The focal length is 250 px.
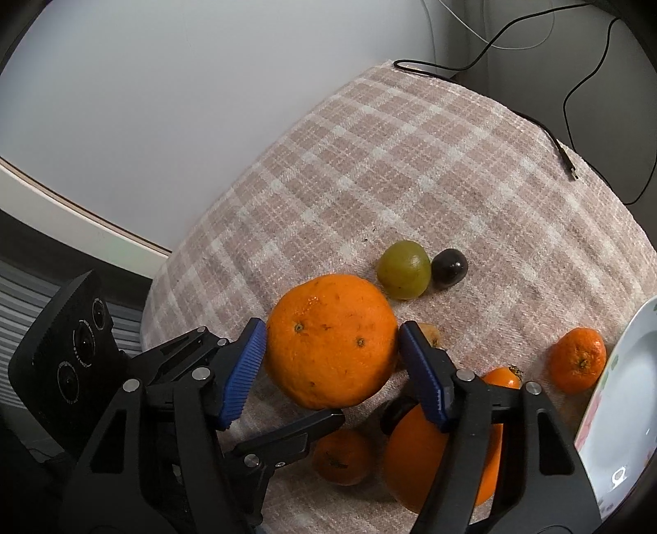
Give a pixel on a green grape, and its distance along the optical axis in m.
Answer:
(404,269), 0.134 m

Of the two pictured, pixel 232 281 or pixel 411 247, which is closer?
pixel 411 247

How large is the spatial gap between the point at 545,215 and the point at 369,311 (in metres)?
0.149

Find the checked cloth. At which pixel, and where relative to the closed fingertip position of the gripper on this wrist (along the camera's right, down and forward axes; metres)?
[410, 164], offset (0.062, -0.110, 0.051)

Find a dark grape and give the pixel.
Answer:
(449,267)

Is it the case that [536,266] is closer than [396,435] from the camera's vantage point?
No

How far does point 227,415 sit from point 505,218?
0.189 meters

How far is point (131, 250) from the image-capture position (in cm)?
22.1

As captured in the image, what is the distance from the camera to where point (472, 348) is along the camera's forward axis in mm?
129

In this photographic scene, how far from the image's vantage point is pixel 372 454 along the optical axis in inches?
4.48

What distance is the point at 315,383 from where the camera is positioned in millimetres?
102

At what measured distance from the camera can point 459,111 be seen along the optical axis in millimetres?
180

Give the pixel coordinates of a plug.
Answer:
[568, 164]

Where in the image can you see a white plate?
(624, 410)

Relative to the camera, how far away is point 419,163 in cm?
17.8

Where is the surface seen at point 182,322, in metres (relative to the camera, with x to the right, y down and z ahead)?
(-0.144, 0.061, 0.211)

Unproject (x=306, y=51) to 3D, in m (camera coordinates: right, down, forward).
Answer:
(-0.025, -0.219, 0.200)

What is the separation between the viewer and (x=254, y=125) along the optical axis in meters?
0.233

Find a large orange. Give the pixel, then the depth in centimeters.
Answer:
(332, 341), 10.6 centimeters

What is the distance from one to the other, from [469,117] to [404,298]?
172mm

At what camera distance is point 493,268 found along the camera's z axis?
0.452 feet

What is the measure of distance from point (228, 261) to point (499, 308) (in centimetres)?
21.2

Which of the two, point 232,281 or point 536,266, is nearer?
point 536,266
